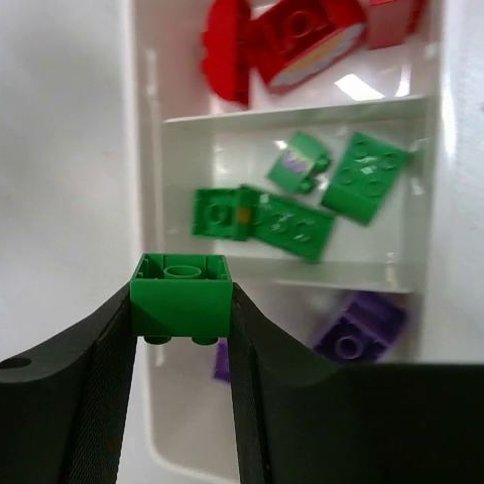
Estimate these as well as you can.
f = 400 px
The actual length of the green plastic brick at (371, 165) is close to 0.044 m.
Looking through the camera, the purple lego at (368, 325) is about 0.213 m away.
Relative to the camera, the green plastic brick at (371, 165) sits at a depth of 0.216 m.
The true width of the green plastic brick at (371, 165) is 0.030 m.
